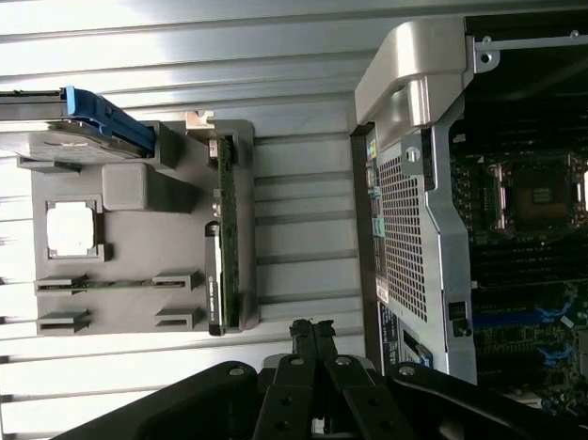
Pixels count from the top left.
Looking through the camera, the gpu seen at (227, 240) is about 11.9 inches away.
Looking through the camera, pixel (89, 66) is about 14.4 inches away.
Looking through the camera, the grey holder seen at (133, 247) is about 14.3 inches away.
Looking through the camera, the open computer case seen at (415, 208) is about 9.4 inches away.
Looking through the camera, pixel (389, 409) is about 3.2 inches away.
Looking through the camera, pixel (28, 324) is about 14.6 inches away.
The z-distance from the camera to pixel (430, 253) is 8.6 inches.
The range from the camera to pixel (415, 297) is 9.9 inches.
